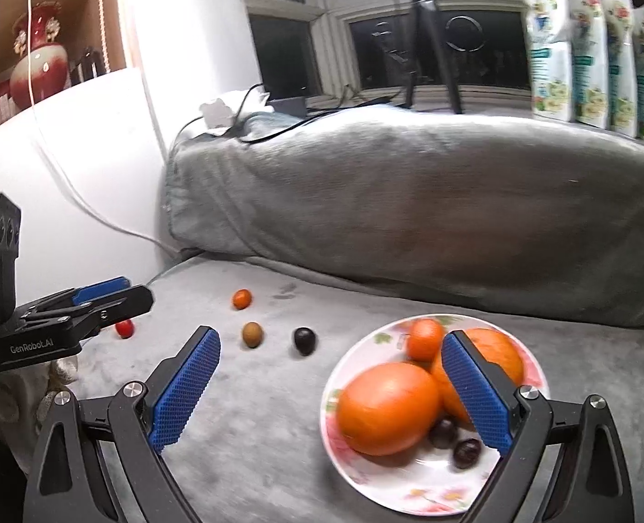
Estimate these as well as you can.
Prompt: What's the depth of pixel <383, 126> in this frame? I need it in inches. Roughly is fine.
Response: 9 in.

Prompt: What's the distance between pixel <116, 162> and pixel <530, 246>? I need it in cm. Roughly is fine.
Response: 59 cm.

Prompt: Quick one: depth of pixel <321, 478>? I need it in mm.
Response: 172 mm.

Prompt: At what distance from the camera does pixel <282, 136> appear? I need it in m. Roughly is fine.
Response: 0.30 m.

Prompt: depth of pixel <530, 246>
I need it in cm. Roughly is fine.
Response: 21 cm.

